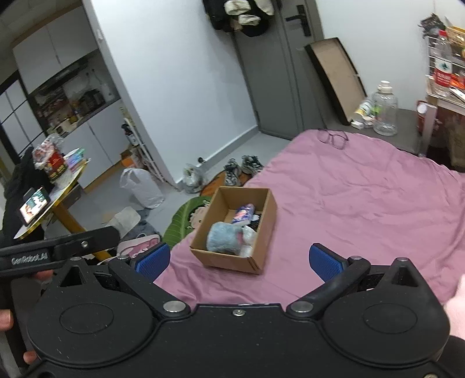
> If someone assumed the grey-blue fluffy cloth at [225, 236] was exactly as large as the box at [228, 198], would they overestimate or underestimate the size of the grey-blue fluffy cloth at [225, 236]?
overestimate
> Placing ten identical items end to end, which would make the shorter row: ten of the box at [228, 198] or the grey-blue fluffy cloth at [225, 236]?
the grey-blue fluffy cloth
